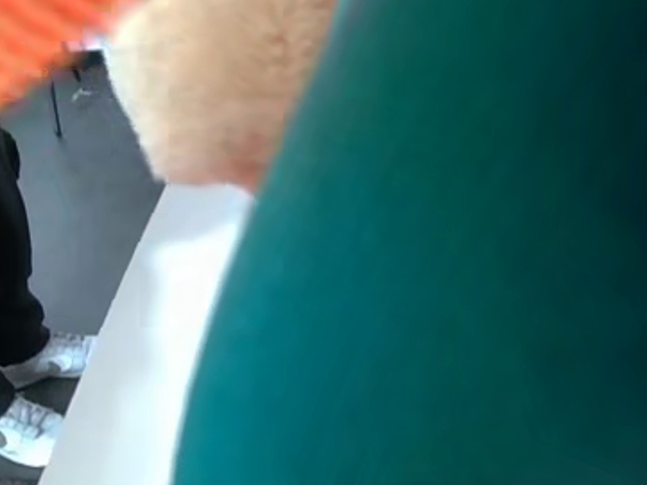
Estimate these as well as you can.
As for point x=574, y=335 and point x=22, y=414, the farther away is point x=22, y=414.
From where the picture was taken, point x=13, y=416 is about 100.2 centimetres away.
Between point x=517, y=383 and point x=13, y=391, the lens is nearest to point x=517, y=383.
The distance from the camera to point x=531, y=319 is 5.1 centimetres.
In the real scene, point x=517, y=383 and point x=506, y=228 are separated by 1.2 centimetres, point to point.
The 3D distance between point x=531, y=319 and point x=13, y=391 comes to 110.0 centimetres.
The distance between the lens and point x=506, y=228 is 4.9 centimetres.
